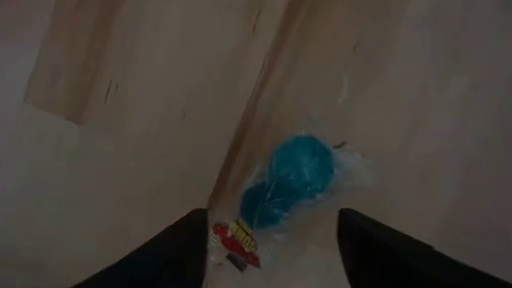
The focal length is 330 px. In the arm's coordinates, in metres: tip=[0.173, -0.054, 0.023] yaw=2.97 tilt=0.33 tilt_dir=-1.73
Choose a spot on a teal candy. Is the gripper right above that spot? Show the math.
Teal candy: pixel (300, 169)
Where the gripper would land: (269, 210)
Offset right in the image ≈ 0.012 m
Offset up in the image ≈ 0.017 m
Image right, in the arm's axes = (cos(yaw), sin(yaw)) = (cos(2.97), sin(2.97)) = (-0.985, 0.171)
Image up, in the arm's axes = (-sin(yaw), cos(yaw)) = (-0.171, -0.985)
Move = offset right × image right + offset up × image up = 0.012 × (-0.985, 0.171) + 0.017 × (-0.171, -0.985) = (-0.015, -0.015) m
Target = tip + move = (0.173, -0.054) + (-0.015, -0.015) = (0.158, -0.069) m
Length of the move = √((-0.015)² + (-0.015)²) = 0.021 m
Lined up (within 0.02 m)? 0.021 ≥ 0.02, so no
